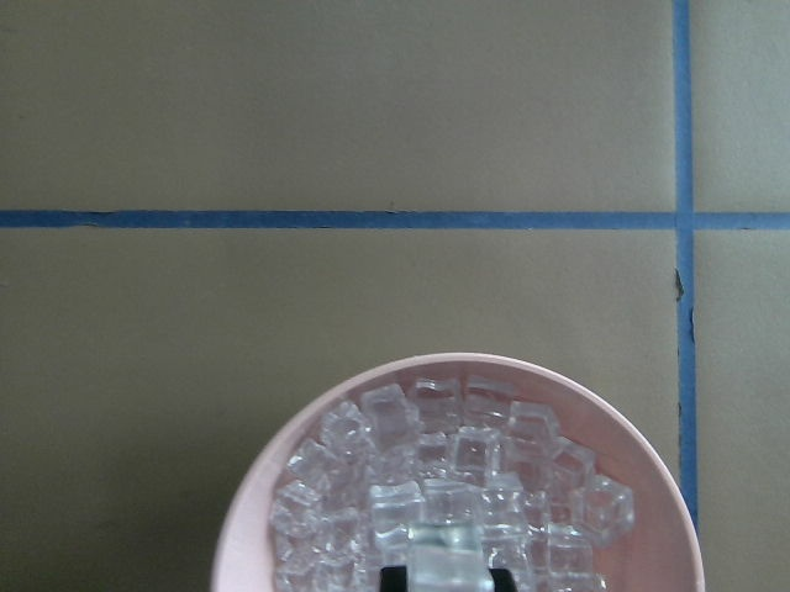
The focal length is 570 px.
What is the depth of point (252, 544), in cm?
26.2
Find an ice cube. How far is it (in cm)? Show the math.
Position in the image: (437, 397)
Edges: (434, 380), (434, 432)
Apparent span = 432 - 380 = 52 px
True span ≈ 2.6 cm
Distance = focal length × true span / apparent span = 570 × 2.6 / 52 = 28.5 cm
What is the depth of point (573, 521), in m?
0.281
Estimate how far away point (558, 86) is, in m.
0.339
